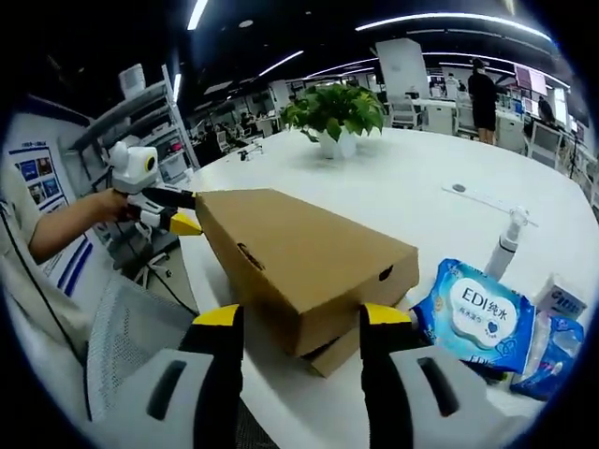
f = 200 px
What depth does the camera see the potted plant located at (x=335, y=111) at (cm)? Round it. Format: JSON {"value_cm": 57}
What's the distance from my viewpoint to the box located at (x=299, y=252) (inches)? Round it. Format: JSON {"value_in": 5}
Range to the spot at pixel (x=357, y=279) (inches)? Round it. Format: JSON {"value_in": 4}
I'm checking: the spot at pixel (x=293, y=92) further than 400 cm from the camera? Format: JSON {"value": true}
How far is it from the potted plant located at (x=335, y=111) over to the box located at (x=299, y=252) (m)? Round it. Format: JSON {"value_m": 0.59}
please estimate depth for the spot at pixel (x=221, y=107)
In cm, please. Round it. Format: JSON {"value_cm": 548}
